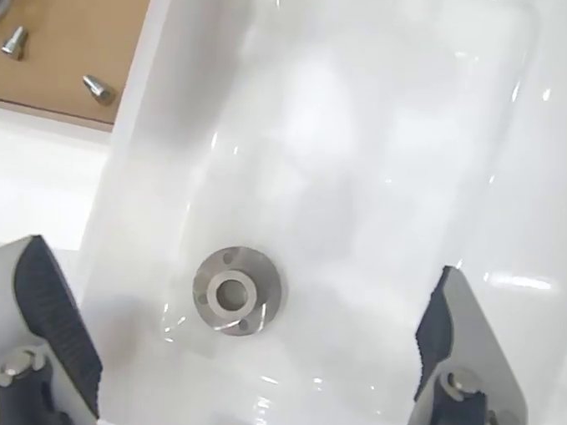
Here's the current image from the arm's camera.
* **object width the round metal flange at x=236, y=286 (centimeters):** 5.4
* **measured depth of the round metal flange at x=236, y=286 (centimeters):** 23.6
